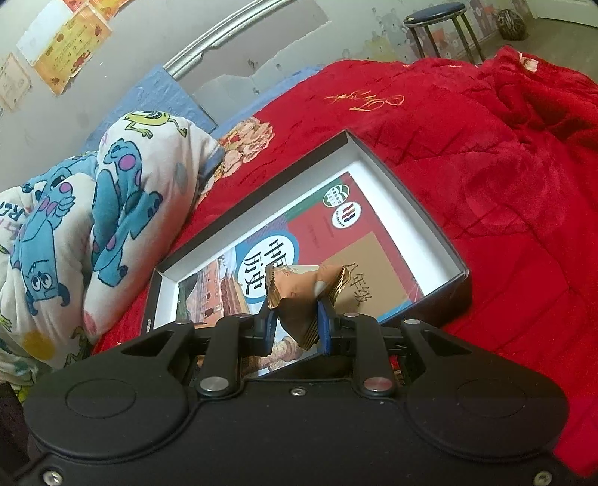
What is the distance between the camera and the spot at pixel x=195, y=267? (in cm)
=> Around 36.5 cm.
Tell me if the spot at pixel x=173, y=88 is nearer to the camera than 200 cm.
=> Yes.
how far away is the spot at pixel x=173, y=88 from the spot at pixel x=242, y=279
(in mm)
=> Around 1068 mm.
